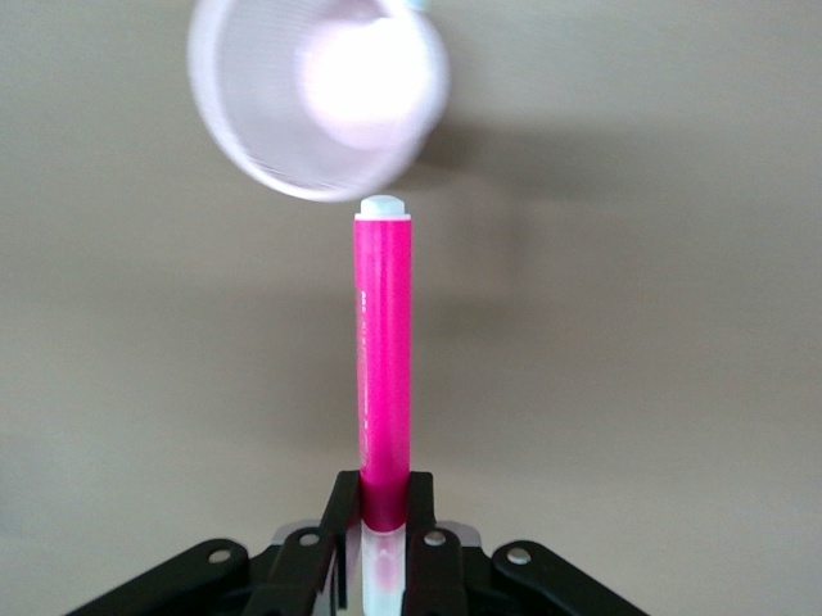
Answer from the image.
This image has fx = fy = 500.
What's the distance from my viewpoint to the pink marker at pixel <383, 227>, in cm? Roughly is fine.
The depth is 13 cm.
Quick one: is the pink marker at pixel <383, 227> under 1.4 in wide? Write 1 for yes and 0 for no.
1
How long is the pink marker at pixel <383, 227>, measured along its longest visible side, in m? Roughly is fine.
around 0.10 m
